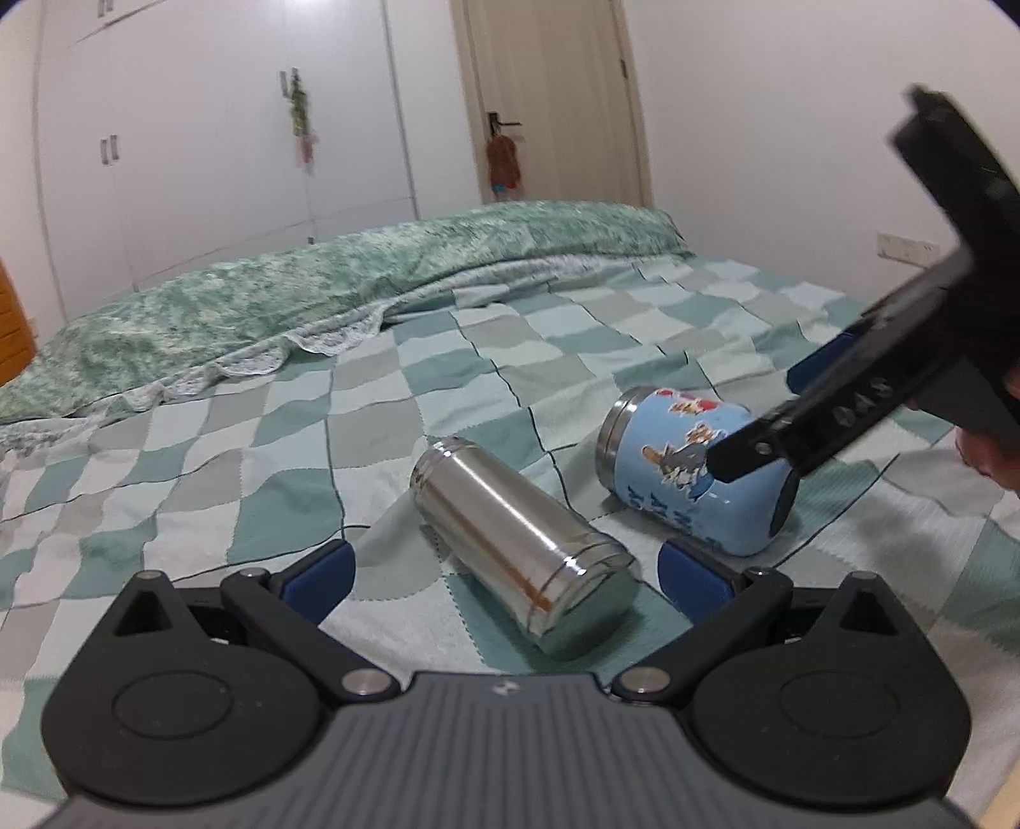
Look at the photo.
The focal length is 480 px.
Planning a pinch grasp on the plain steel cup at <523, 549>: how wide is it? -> 58 mm
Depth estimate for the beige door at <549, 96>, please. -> 1786 mm
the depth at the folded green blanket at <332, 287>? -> 806 mm
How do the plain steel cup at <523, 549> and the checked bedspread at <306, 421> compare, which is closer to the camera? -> The plain steel cup
